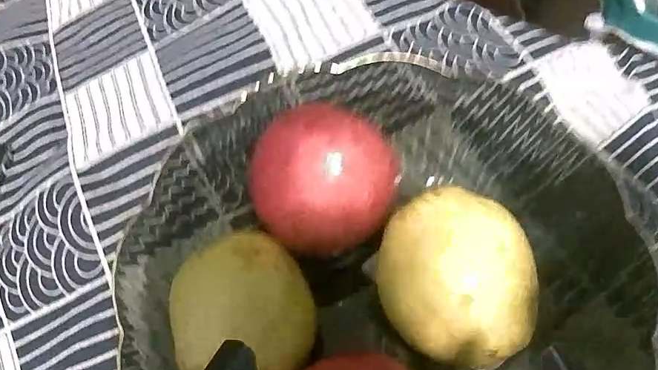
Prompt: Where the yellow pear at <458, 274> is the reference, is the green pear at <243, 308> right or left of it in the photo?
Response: left

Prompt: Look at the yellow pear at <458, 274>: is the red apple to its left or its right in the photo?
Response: left

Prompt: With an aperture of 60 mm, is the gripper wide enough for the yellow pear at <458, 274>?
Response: nope

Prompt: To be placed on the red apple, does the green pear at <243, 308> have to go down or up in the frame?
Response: up

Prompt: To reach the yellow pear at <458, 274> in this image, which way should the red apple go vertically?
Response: down

